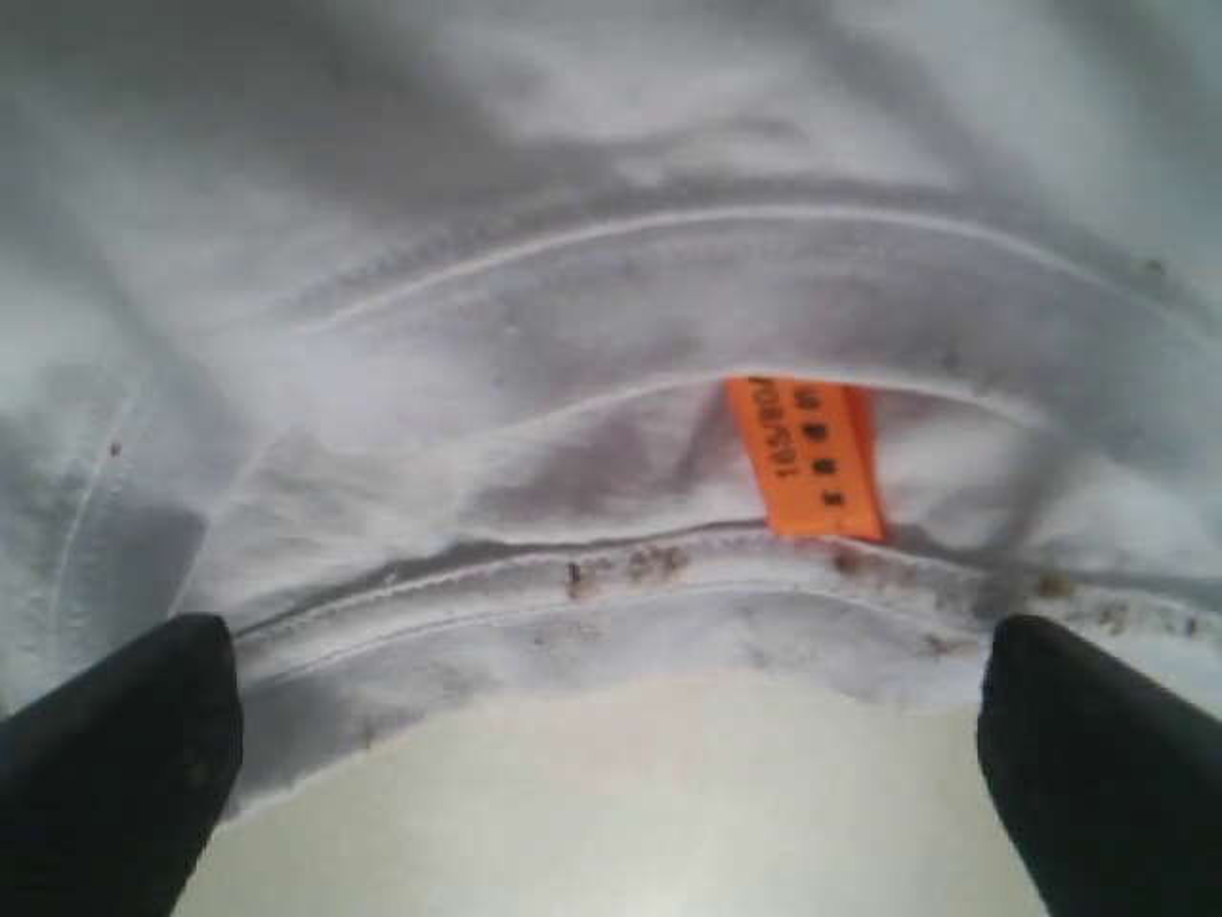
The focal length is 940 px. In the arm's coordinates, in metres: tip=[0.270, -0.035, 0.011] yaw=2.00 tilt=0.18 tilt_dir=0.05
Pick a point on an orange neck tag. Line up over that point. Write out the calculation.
Orange neck tag: at (806, 457)
Where the gripper would land: (626, 590)
Gap right in the image ~ 0.022 m
Gap up in the image ~ 0.027 m
Image right, in the arm's axes = (cos(yaw), sin(yaw)) = (cos(2.00), sin(2.00)) = (-0.416, 0.909)
Image up, in the arm's axes = (-sin(yaw), cos(yaw)) = (-0.909, -0.416)
Move = gap right * image right + gap up * image up = 0.022 * (-0.416, 0.909) + 0.027 * (-0.909, -0.416) = (-0.034, 0.009) m
Goal = tip + move = (0.270, -0.035) + (-0.034, 0.009) = (0.236, -0.026) m
Distance to move = sqrt((-0.034)**2 + 0.009**2) = 0.035 m
Lined up before the move (within 0.02 m)? 0.035 >= 0.02, so no
